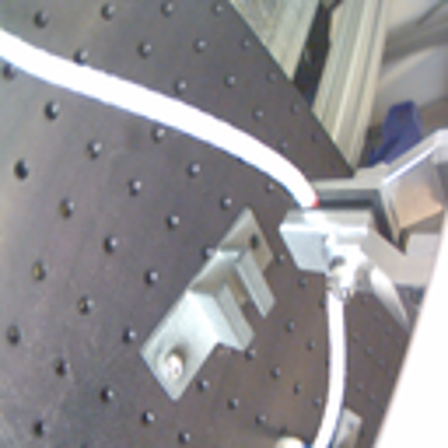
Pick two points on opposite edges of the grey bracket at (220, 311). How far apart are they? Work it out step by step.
Physical size ≈ 3.6 cm
Opposite edges: (190, 288), (251, 334)
Size in pixels = sqrt((251 - 190)^2 + (334 - 288)^2) = 76 px
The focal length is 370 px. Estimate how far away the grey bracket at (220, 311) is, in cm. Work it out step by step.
Distance from the camera = focal length * physical size / size in pixels = 370 * 3.6 / 76 = 17.5 cm
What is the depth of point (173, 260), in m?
0.188
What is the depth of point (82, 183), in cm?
16.2
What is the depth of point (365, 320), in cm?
28.7
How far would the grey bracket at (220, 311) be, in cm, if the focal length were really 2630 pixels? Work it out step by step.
Distance from the camera = focal length * physical size / size in pixels = 2630 * 3.6 / 76 = 124.6 cm
